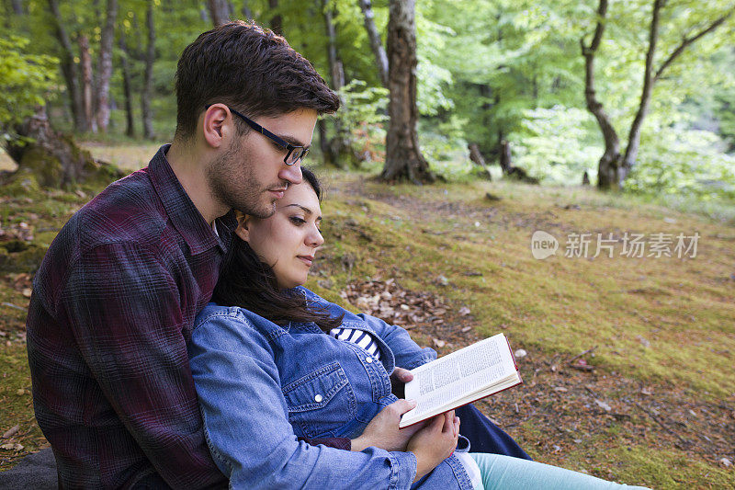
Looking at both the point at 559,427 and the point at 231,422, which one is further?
the point at 559,427

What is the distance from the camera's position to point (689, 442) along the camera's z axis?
9.76 feet

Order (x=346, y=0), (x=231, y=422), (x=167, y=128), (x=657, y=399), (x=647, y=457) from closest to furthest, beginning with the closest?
1. (x=231, y=422)
2. (x=647, y=457)
3. (x=657, y=399)
4. (x=346, y=0)
5. (x=167, y=128)

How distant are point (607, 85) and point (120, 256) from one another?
777 inches

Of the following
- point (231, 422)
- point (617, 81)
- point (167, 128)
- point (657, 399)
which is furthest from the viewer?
point (167, 128)

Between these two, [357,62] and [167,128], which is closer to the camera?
[357,62]

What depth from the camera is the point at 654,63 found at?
1158cm

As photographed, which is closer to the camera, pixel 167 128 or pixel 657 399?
pixel 657 399

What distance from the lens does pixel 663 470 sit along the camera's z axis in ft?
8.82

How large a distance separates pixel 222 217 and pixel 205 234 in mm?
214

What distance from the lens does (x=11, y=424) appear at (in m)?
2.43

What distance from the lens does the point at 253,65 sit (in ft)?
4.89

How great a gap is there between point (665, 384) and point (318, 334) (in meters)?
3.03

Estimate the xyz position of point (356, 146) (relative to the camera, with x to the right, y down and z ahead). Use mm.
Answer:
(-290, -2483, 12438)

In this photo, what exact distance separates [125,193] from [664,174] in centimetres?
1379

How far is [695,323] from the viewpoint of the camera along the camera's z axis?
15.4 ft

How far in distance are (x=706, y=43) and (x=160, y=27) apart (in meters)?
18.9

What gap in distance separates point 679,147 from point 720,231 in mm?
5768

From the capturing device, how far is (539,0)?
12703mm

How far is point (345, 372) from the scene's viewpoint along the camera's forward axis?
65.3 inches

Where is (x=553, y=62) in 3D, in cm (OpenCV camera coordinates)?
(697, -685, 1845)

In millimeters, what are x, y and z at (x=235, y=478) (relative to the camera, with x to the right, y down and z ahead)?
(-343, 607, 1281)

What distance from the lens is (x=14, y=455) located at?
2.20 m
